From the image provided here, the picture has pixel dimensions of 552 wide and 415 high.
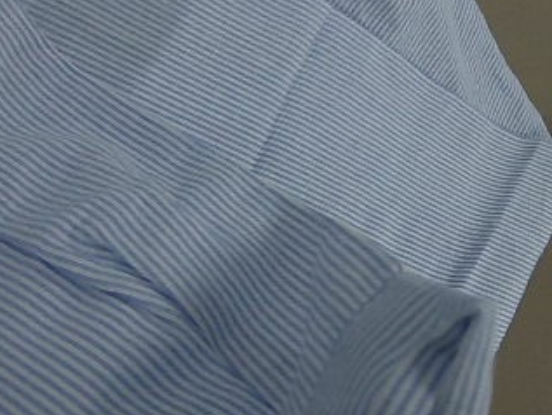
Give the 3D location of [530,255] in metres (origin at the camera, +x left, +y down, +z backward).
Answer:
(-0.129, 0.025, -0.404)

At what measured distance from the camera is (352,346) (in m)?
0.193

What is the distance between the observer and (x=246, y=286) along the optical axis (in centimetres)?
30.0

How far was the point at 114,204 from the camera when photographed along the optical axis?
0.299 m

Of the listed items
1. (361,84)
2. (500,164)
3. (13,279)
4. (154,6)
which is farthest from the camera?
(500,164)

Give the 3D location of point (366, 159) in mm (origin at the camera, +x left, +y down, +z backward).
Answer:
(-40, -21, -360)

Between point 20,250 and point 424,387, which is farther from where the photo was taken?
point 20,250

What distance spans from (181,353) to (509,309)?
0.175 metres

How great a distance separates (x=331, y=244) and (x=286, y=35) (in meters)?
0.099

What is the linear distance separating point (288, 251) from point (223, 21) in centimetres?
9.6

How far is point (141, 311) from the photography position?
30.6cm

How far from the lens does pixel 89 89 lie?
0.293 m

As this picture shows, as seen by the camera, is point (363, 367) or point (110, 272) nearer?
point (363, 367)

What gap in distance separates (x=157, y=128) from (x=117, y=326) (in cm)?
7.3

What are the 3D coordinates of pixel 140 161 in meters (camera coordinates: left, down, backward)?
(0.050, -0.017, -0.304)

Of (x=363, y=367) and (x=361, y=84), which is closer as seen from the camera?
(x=363, y=367)

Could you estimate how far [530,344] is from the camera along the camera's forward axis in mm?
432

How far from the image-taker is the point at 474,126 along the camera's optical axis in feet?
1.300

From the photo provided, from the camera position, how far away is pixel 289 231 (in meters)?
0.297

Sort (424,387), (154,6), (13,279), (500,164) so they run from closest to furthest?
(424,387)
(13,279)
(154,6)
(500,164)

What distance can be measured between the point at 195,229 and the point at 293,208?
0.037 meters

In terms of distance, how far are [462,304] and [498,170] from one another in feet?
0.794

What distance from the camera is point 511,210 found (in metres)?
0.399
